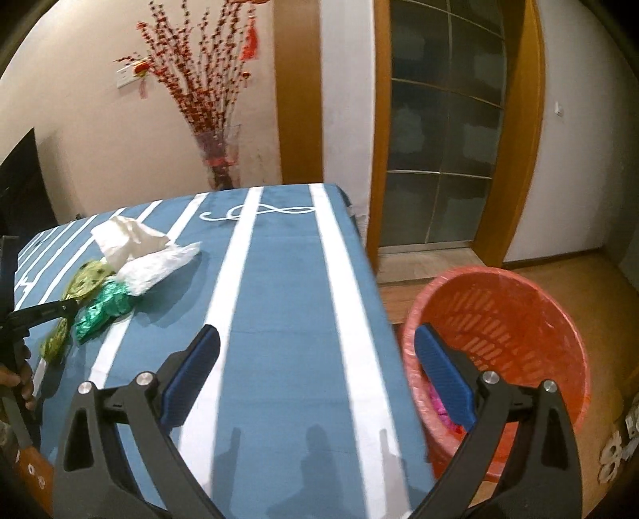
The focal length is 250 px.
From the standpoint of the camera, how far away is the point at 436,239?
61.58 inches

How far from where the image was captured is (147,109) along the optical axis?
668 mm

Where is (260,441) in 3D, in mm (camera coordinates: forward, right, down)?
(137, -41, 129)

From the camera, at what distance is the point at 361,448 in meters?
0.132

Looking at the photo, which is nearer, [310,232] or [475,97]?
[310,232]

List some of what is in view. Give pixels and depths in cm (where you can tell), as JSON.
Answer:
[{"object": "glass door", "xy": [443, 139]}, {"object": "red slatted bin", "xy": [519, 319], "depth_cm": 28.0}]

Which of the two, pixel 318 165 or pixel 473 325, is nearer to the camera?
pixel 473 325

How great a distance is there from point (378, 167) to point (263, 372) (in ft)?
3.015

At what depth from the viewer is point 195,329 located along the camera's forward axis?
0.712 ft

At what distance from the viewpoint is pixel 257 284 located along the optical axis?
0.272 metres

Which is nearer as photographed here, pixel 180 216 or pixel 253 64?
pixel 180 216

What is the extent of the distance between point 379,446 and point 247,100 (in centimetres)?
96.9

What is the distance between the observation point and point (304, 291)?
0.263m

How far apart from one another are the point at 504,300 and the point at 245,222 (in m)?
0.433

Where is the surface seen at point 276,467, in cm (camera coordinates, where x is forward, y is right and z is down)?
(12.1, -2.9, 14.1)

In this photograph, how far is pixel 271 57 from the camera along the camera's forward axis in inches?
24.69

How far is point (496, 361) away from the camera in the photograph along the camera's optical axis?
12.80 inches

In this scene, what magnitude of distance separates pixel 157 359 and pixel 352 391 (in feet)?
0.595
